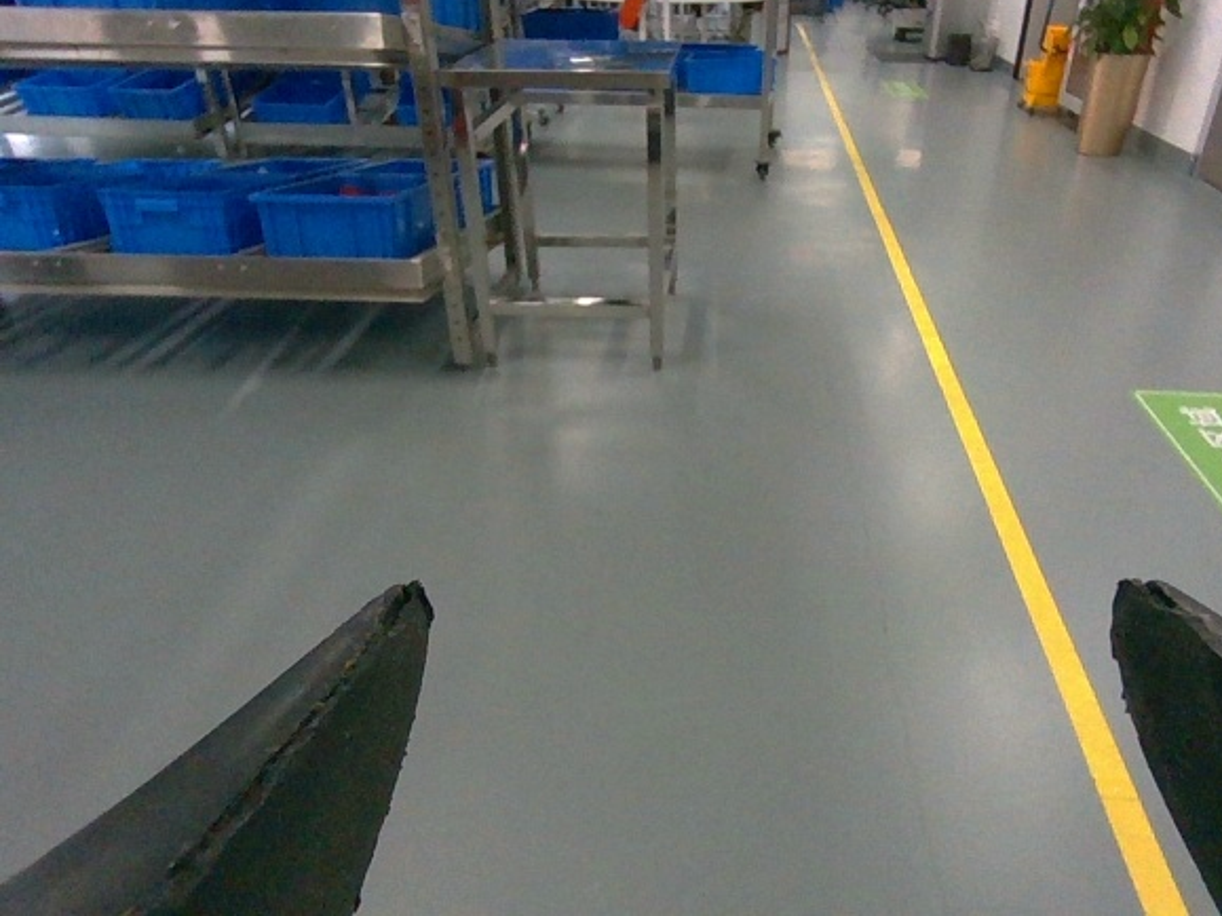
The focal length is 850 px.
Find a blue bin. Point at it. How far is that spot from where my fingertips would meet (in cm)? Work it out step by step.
Where the fingertips would meet: pixel (763, 620), depth ~ 10.1 cm
Blue bin: pixel (353, 214), depth ~ 203.1 cm
Forward = object depth - fingertip depth = 203.1 - 10.1 = 193.0 cm
Right of the fingertips ~ -81.0 cm
Down from the fingertips ~ -53.8 cm
Total distance = sqrt(forward**2 + right**2 + down**2) = sqrt(193.0**2 + (-81.0)**2 + (-53.8)**2) = 216.1 cm
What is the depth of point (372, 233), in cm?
205.2
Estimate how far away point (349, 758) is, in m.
0.08
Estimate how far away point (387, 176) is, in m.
2.44
